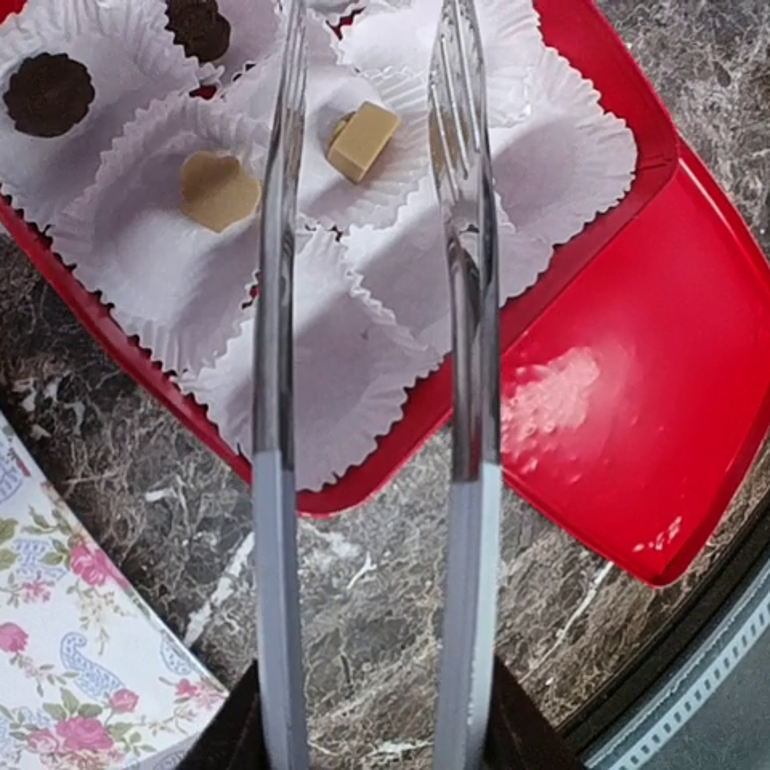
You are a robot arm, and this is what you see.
If this image were displayed mirrored, would the brown chocolate at column 50, row 92 show up on the right or left half? Answer in JSON.
=> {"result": "right"}
If this camera image were flipped horizontally twice, which side of the brown chocolate at column 50, row 92 would the pale cream chocolate at column 222, row 193 be on: left or right? Answer in JSON.
=> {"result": "right"}
If you cut the picture in two and binned the half without the pale cream chocolate at column 222, row 193, which half, right or left, did you bin? Answer in JSON.
=> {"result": "right"}
